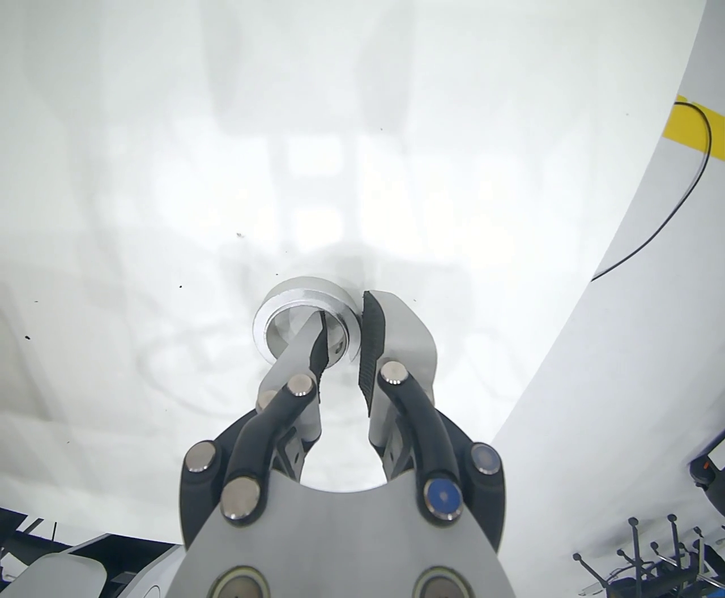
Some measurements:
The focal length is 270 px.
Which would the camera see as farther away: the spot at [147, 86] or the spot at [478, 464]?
spot at [147, 86]
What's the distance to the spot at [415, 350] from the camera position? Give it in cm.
8.3
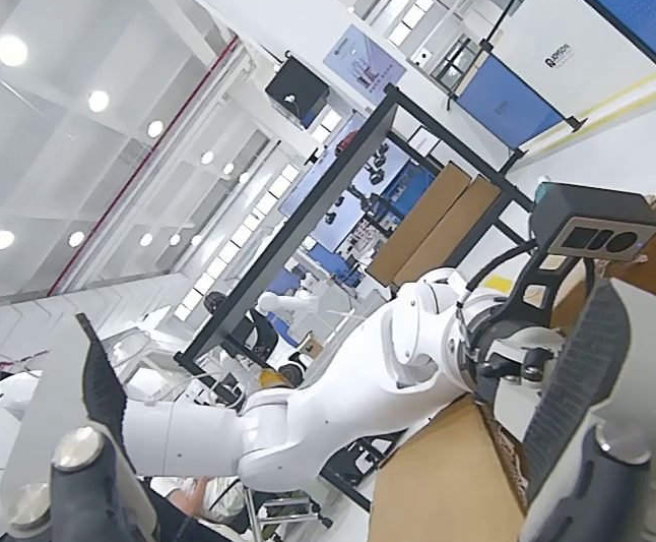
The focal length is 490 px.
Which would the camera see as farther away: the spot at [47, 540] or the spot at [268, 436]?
spot at [268, 436]
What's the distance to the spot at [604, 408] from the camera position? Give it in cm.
7.2
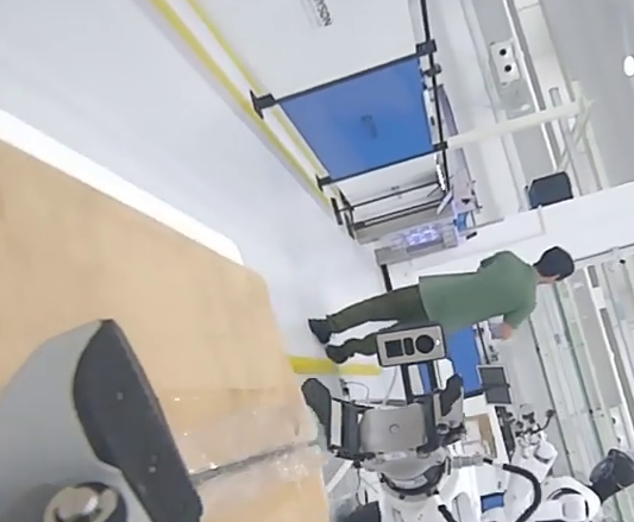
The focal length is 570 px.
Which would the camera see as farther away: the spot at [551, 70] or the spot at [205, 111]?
spot at [551, 70]
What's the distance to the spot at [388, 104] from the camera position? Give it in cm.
392.4
